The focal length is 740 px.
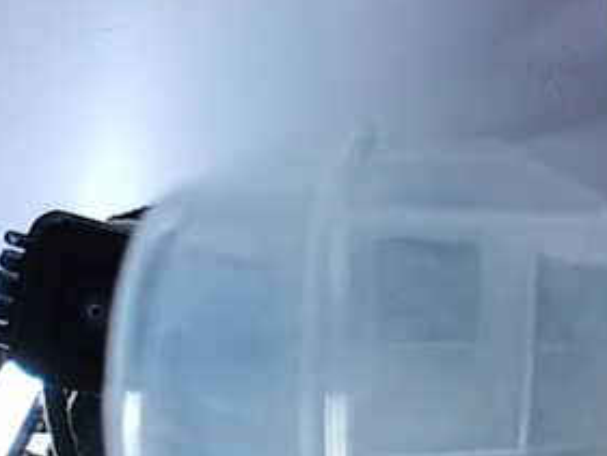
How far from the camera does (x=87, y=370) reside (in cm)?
15.0

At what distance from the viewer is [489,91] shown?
2.174ft

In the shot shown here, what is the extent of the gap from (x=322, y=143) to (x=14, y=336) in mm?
606

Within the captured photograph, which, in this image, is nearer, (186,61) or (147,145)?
(186,61)

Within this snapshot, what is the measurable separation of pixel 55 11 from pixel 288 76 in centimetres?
25.2

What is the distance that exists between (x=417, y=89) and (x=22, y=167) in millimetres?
471

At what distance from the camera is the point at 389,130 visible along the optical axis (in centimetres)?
71.0

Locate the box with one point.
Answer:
[402,435]

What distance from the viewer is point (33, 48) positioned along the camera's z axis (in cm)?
73.7

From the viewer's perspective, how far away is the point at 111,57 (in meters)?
0.726

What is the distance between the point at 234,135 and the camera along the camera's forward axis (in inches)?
29.59

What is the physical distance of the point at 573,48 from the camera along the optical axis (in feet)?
2.028

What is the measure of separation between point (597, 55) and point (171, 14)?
15.77 inches

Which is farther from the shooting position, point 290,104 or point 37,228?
point 290,104

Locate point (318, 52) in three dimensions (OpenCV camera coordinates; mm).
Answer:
(13, -163, 679)

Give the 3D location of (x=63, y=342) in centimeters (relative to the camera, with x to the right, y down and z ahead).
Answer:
(-5.0, 2.3, 14.7)

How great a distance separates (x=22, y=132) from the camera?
804mm
